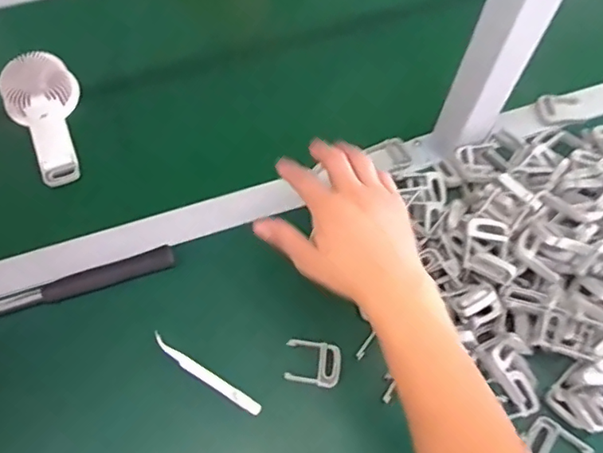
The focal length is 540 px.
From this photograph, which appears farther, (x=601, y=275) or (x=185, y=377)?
(x=185, y=377)

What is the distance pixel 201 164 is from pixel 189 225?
14.1 centimetres

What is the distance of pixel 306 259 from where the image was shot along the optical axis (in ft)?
1.455

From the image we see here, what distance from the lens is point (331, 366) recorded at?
0.507 metres

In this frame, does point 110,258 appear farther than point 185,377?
No

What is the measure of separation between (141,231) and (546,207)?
413 millimetres

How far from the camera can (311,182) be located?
0.468 metres

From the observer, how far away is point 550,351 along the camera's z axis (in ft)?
1.686

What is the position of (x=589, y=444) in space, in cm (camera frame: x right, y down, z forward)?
(24.9, 19.0, 49.5)

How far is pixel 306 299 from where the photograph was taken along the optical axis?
22.81 inches

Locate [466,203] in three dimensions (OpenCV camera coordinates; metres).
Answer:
(0.164, -0.023, 0.564)

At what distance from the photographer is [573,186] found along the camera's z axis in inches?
22.67

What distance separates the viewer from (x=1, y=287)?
1.756 ft

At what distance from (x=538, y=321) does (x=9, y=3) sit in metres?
0.788

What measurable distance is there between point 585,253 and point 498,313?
100mm

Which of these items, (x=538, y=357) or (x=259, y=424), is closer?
(x=538, y=357)

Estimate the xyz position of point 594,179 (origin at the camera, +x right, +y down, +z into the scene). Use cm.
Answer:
(29.4, -4.7, 57.7)

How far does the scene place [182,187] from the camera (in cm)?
67.2

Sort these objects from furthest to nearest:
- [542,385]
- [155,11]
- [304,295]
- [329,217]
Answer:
[155,11] > [304,295] > [542,385] > [329,217]

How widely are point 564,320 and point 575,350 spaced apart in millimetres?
28

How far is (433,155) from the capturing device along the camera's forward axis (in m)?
0.618

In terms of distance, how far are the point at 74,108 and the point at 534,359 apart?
57.2 centimetres

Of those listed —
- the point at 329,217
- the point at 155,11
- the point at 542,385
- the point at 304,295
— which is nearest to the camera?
the point at 329,217
